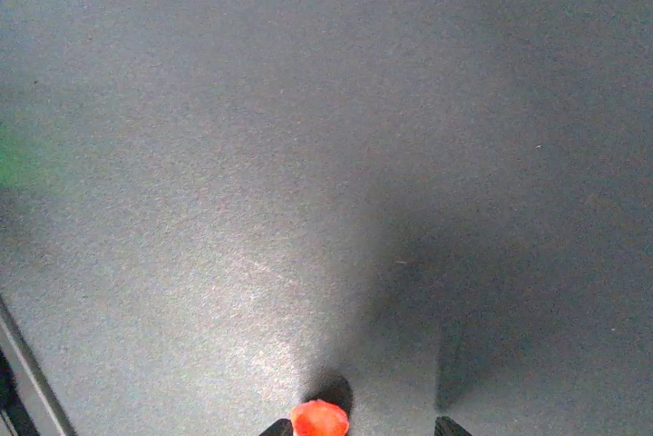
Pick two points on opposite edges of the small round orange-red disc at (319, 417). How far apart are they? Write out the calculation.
True size ≈ 1.7 cm
Endpoints: (291, 417), (347, 417)
Apparent size = 347 − 291 = 56 px
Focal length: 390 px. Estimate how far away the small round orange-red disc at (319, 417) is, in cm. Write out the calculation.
Depth = focal length × true size ÷ apparent size = 390 × 1.7 ÷ 56 = 11.8 cm
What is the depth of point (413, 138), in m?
0.114
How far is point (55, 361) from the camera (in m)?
0.132
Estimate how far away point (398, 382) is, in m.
0.117
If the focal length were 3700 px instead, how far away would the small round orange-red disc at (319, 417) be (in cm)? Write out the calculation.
Depth = focal length × true size ÷ apparent size = 3700 × 1.7 ÷ 56 = 112.3 cm
